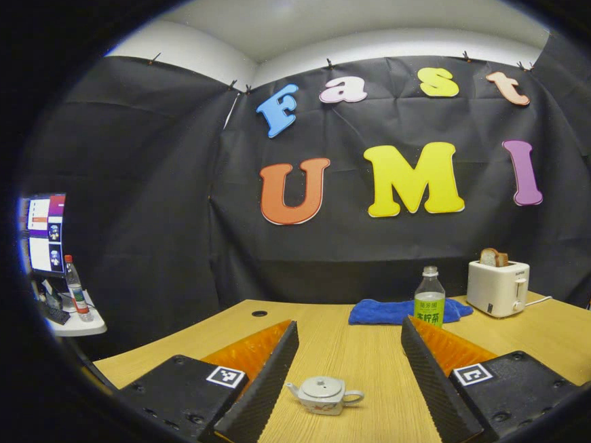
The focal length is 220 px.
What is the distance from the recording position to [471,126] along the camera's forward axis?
0.549 metres

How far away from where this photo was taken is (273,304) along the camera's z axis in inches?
29.92

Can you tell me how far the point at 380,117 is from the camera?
0.735 m

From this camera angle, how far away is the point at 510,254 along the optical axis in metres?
0.455

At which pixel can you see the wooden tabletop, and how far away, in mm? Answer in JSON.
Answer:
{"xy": [354, 351], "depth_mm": 372}

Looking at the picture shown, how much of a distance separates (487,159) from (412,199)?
356 mm

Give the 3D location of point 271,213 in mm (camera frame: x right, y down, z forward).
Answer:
(-100, -37, 871)

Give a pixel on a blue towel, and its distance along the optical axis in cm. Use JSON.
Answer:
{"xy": [389, 311], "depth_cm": 52.5}

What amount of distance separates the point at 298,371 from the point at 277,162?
0.859 m

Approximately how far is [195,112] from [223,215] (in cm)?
66.6

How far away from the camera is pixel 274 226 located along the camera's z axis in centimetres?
85.1

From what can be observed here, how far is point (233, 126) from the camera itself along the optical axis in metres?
1.071

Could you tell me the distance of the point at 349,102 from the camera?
0.809 metres

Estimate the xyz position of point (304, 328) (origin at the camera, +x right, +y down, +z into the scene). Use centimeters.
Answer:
(0.9, 32.8, 52.9)

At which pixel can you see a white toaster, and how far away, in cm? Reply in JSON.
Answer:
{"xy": [497, 288], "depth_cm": 32.9}

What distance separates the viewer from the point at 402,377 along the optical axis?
0.241 meters

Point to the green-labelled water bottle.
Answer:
[429, 302]

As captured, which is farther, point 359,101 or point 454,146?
point 359,101

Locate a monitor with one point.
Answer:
[43,232]

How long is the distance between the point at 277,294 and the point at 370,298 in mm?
360

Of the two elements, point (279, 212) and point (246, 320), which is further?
point (279, 212)

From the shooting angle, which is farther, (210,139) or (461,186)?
(210,139)
